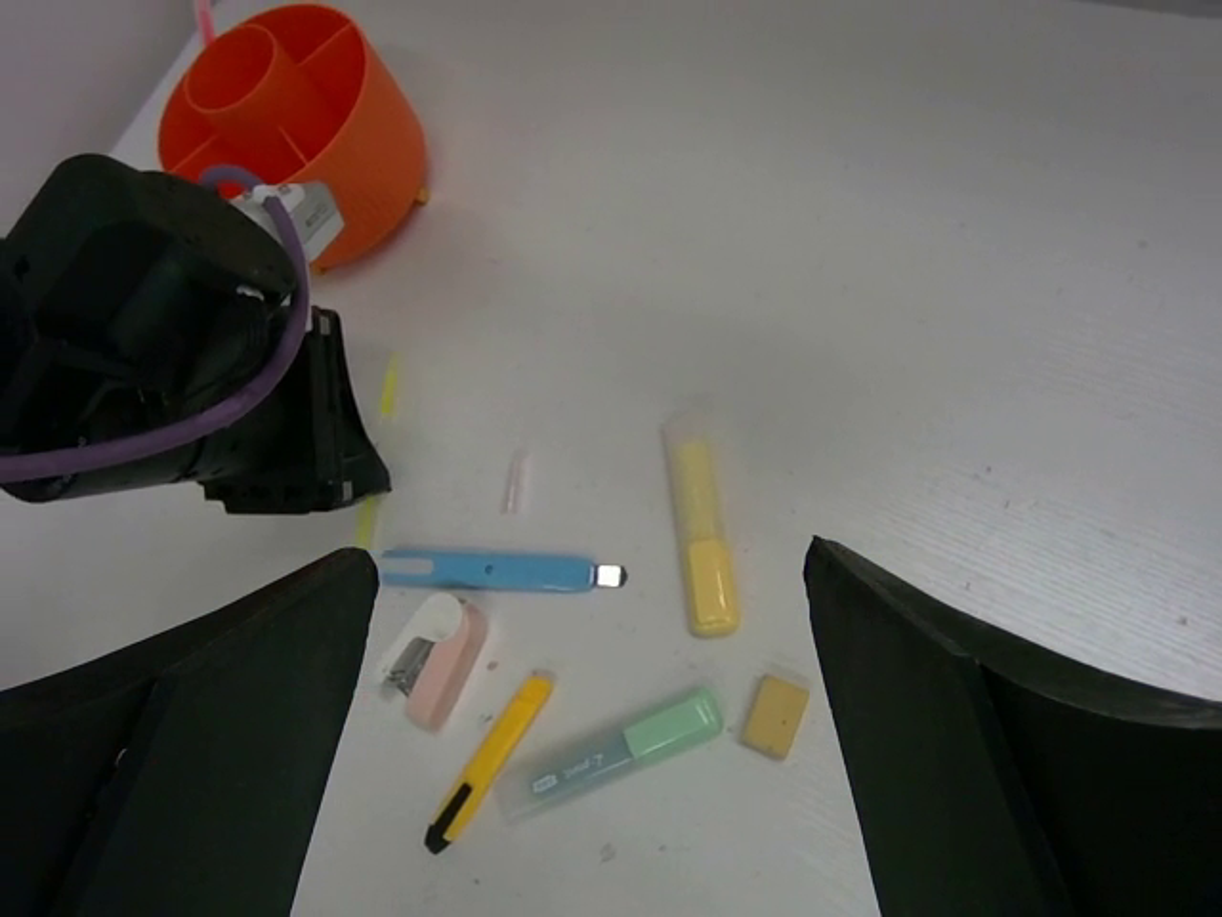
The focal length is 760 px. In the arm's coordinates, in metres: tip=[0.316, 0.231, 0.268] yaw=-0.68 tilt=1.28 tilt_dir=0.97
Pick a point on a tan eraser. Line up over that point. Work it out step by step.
Tan eraser: pixel (776, 713)
Going straight down, the gripper lands at: (737, 689)
Error right in the picture ≈ 0.018 m
Error up in the picture ≈ -0.013 m
Picture right, in the arm's axes = (cos(yaw), sin(yaw)) = (cos(-0.68), sin(-0.68)) = (0.778, -0.629)
Picture up, in the arm's axes = (-sin(yaw), cos(yaw)) = (0.629, 0.778)
Move = error right × picture right + error up × picture up = 0.018 × (0.778, -0.629) + (-0.013) × (0.629, 0.778) = (0.006, -0.021) m
Target = tip + move = (0.316, 0.231) + (0.006, -0.021) = (0.322, 0.210) m
Length of the move = √(0.006² + (-0.021)²) = 0.022 m
Already lined up (within 0.02 m)? 0.022 ≥ 0.02, so no
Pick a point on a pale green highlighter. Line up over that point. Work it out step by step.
Pale green highlighter: pixel (615, 751)
Going straight down, the gripper lands at: (737, 689)
Error right in the picture ≈ -0.061 m
Error up in the picture ≈ -0.028 m
Picture right, in the arm's axes = (cos(yaw), sin(yaw)) = (cos(-0.68), sin(-0.68)) = (0.778, -0.629)
Picture up, in the arm's axes = (-sin(yaw), cos(yaw)) = (0.629, 0.778)
Move = error right × picture right + error up × picture up = -0.061 × (0.778, -0.629) + (-0.028) × (0.629, 0.778) = (-0.065, 0.017) m
Target = tip + move = (0.316, 0.231) + (-0.065, 0.017) = (0.251, 0.248) m
Length of the move = √((-0.065)² + 0.017²) = 0.067 m
Already lined up (within 0.02 m)? 0.067 ≥ 0.02, so no
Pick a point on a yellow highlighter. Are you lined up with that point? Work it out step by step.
Yellow highlighter: pixel (701, 533)
Going straight down, the gripper lands at: (737, 689)
Error right in the picture ≈ -0.012 m
Error up in the picture ≈ 0.077 m
Picture right, in the arm's axes = (cos(yaw), sin(yaw)) = (cos(-0.68), sin(-0.68)) = (0.778, -0.629)
Picture up, in the arm's axes = (-sin(yaw), cos(yaw)) = (0.629, 0.778)
Move = error right × picture right + error up × picture up = -0.012 × (0.778, -0.629) + 0.077 × (0.629, 0.778) = (0.039, 0.067) m
Target = tip + move = (0.316, 0.231) + (0.039, 0.067) = (0.355, 0.298) m
Length of the move = √(0.039² + 0.067²) = 0.078 m
Lined up (within 0.02 m)? 0.078 ≥ 0.02, so no
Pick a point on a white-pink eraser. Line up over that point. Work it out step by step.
White-pink eraser: pixel (436, 660)
Going straight down, the gripper lands at: (737, 689)
Error right in the picture ≈ -0.150 m
Error up in the picture ≈ 0.017 m
Picture right, in the arm's axes = (cos(yaw), sin(yaw)) = (cos(-0.68), sin(-0.68)) = (0.778, -0.629)
Picture up, in the arm's axes = (-sin(yaw), cos(yaw)) = (0.629, 0.778)
Move = error right × picture right + error up × picture up = -0.150 × (0.778, -0.629) + 0.017 × (0.629, 0.778) = (-0.106, 0.108) m
Target = tip + move = (0.316, 0.231) + (-0.106, 0.108) = (0.210, 0.339) m
Length of the move = √((-0.106)² + 0.108²) = 0.151 m
Already lined up (within 0.02 m)? 0.151 ≥ 0.02, so no
